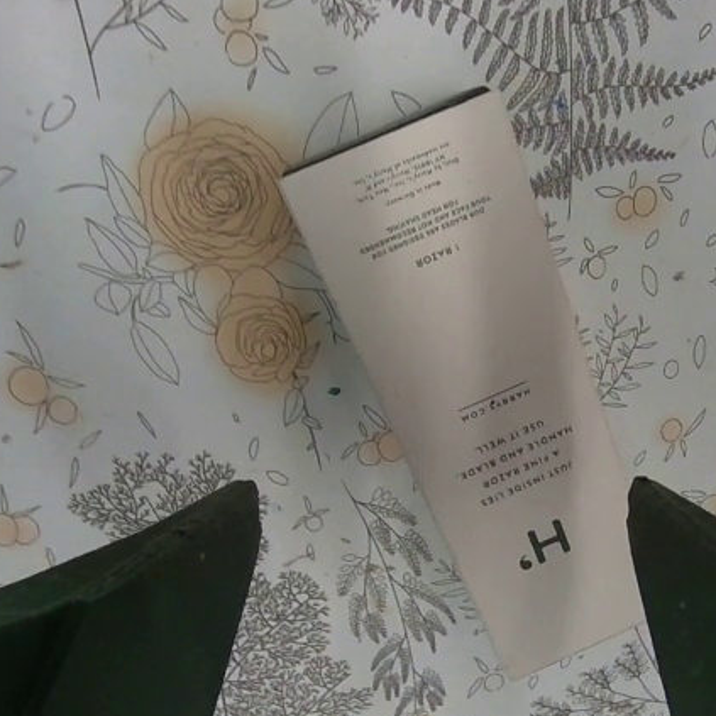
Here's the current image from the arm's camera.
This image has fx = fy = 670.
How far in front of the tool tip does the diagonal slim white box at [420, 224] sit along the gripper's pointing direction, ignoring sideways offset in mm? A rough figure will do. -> 55
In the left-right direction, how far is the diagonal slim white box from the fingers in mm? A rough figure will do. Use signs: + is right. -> -6
